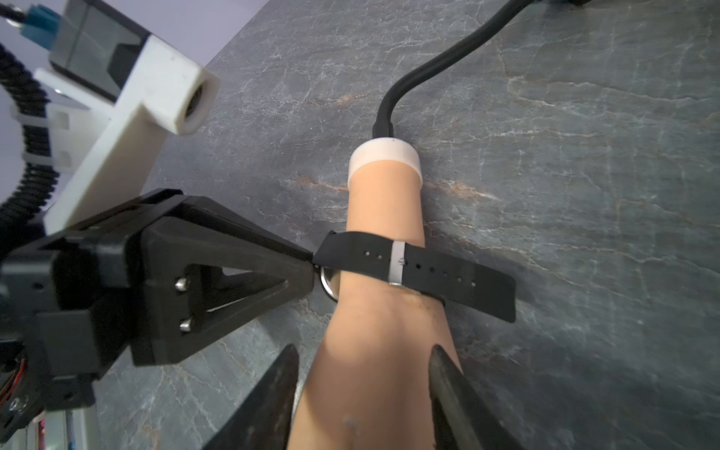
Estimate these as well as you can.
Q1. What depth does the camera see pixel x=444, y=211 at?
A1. Somewhere near 16.8 cm.

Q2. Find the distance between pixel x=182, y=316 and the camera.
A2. Roughly 10.2 cm from the viewpoint.

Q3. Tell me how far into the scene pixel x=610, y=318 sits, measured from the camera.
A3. It's 11.4 cm away.

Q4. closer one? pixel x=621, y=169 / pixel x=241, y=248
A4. Pixel x=241, y=248 is the nearer one.

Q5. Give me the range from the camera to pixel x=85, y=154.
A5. That's 8.5 cm.

